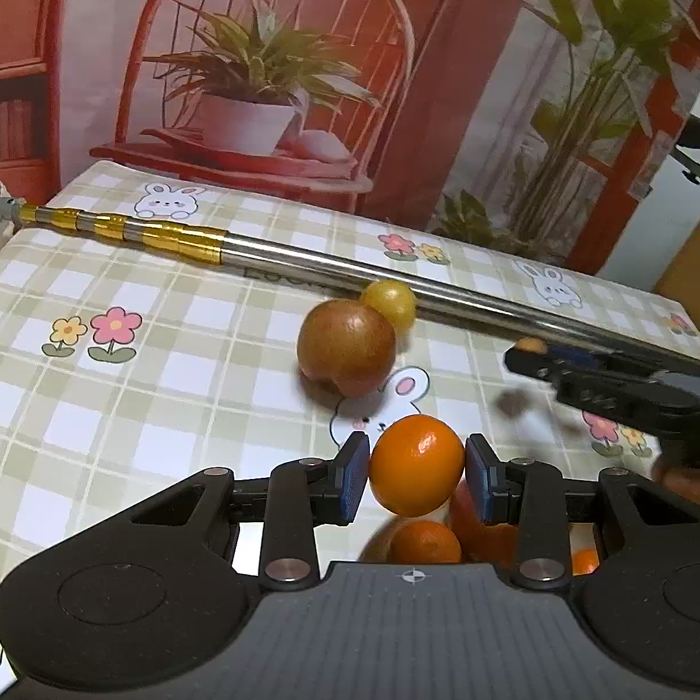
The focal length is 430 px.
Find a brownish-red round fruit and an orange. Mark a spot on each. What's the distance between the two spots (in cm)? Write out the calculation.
Brownish-red round fruit: at (347, 344), depth ≈ 26.0 cm
Orange: at (418, 459), depth ≈ 13.3 cm
Offset across the image ≈ 5.4 cm
Depth offset = 26.0 − 13.3 = 12.7 cm
Distance = √(offset across the image² + depth offset²) = √(5.4² + 12.7²) = 13.8 cm
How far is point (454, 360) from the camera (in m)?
0.358
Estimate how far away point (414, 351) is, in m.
0.349
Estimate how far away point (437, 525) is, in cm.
20.9
